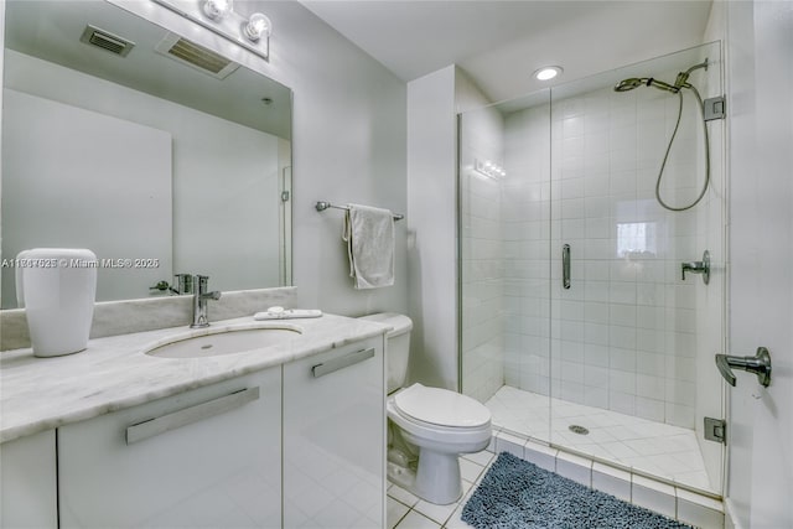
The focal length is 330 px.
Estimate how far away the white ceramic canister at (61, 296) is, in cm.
75.5
